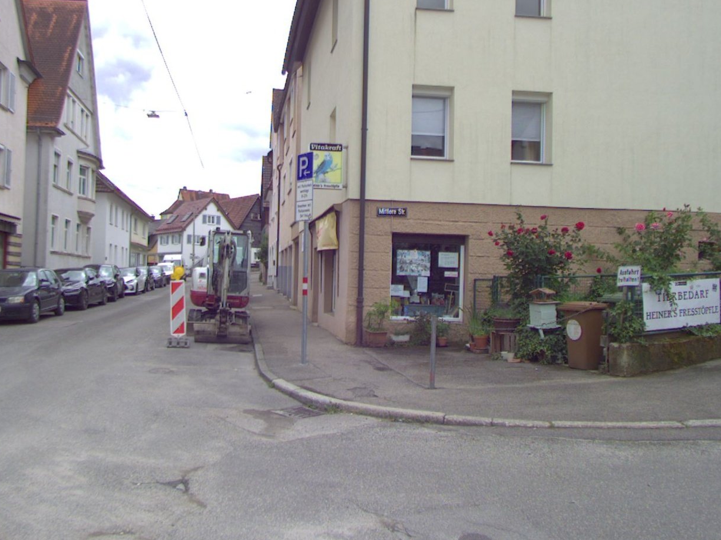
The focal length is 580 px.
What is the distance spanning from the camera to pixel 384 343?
1143 centimetres

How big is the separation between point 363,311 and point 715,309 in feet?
18.4

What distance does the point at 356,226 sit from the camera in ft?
38.7

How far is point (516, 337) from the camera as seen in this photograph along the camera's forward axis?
9879 mm

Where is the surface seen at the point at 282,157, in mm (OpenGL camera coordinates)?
(-4678, 6497, -34528)

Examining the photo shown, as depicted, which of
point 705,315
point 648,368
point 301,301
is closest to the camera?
point 648,368

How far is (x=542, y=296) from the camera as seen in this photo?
31.1 feet

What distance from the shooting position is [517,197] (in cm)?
1247

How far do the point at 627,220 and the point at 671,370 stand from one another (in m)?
5.77

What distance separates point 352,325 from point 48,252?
20.8 m

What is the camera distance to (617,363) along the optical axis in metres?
8.06

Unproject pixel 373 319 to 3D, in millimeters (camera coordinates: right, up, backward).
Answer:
(227, -934, -11723)

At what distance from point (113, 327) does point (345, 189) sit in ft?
21.1

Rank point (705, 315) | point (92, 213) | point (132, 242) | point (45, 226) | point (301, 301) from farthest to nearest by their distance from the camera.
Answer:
point (132, 242), point (92, 213), point (45, 226), point (301, 301), point (705, 315)

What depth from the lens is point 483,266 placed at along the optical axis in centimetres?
1234

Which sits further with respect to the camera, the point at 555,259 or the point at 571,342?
the point at 555,259

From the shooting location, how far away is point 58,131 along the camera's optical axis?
26.2 meters

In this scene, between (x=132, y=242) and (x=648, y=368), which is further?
(x=132, y=242)

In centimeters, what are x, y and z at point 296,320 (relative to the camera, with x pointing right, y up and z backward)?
(-181, -138, -1630)

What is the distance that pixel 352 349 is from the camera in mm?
10771

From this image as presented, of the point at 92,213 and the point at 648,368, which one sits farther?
the point at 92,213

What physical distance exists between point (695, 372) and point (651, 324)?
0.72 metres

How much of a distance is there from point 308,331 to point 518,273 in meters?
5.06
